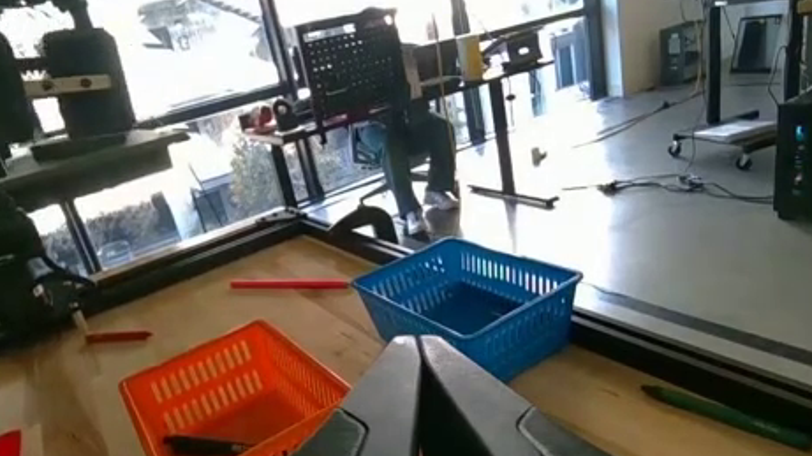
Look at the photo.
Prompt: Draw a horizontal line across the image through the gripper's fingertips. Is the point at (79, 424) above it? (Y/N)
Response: N

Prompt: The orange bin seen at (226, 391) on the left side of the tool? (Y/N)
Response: Y

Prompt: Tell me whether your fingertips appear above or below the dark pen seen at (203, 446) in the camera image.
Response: above

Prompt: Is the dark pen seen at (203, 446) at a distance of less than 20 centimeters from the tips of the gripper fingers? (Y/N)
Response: N

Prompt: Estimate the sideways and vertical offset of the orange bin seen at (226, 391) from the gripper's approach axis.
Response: left by 0.121 meters; down by 0.189 meters

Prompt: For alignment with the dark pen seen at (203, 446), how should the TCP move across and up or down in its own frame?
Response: left by 0.125 meters; down by 0.199 meters

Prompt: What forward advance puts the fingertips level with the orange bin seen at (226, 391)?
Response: 0.275 meters

